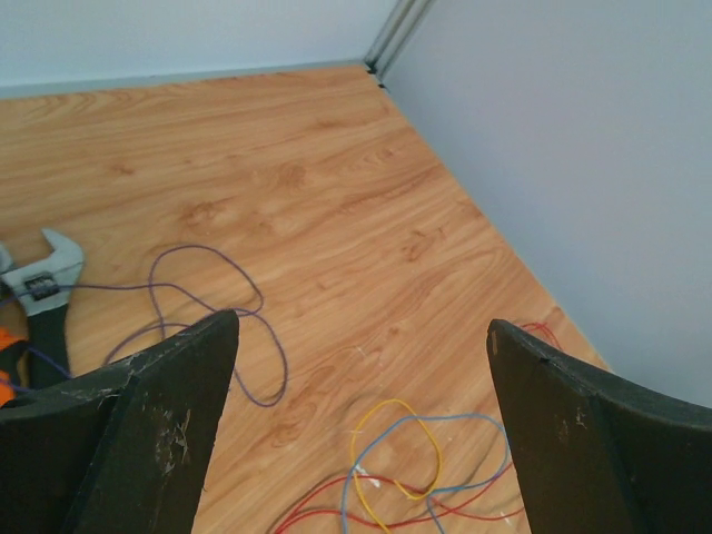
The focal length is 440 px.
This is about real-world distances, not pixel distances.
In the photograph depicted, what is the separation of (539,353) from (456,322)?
0.37 meters

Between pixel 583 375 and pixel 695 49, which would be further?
pixel 695 49

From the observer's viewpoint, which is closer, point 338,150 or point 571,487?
point 571,487

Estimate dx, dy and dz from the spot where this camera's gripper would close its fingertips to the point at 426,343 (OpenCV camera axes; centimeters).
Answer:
(6.5, 5.4, 28.8)

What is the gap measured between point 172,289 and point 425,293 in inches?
10.05

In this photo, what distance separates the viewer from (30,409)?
0.219 feet

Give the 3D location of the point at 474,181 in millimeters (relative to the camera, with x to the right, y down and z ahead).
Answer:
(174, -139, 678)

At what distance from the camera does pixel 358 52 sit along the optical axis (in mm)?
666

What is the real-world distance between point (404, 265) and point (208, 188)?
0.21 m

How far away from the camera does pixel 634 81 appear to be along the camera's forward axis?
0.50 meters

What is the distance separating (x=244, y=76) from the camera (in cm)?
49.9

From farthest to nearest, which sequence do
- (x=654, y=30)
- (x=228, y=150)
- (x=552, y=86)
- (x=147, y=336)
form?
(x=552, y=86) → (x=654, y=30) → (x=228, y=150) → (x=147, y=336)

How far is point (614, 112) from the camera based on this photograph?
526 mm

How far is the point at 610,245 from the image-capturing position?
58.6 centimetres

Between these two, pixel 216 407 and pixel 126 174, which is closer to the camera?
pixel 216 407

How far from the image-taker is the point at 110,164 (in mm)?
361

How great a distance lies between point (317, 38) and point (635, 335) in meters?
0.60

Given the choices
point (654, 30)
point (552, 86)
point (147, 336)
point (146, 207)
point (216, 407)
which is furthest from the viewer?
point (552, 86)

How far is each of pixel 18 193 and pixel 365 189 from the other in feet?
1.06

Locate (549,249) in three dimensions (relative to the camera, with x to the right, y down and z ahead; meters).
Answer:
(0.276, -0.031, 0.642)

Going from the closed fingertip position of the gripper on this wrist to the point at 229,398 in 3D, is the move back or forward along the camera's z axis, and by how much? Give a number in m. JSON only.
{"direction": "forward", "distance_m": 0.167}

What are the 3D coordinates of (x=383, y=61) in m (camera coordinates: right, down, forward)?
(0.032, -0.332, 0.687)

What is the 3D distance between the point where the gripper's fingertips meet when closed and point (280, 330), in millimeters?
228

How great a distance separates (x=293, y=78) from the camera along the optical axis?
0.54 m

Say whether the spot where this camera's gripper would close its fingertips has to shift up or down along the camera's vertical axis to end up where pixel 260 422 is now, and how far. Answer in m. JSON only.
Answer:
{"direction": "down", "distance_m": 0.093}

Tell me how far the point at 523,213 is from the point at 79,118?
1.832 ft

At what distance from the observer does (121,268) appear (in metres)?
0.32
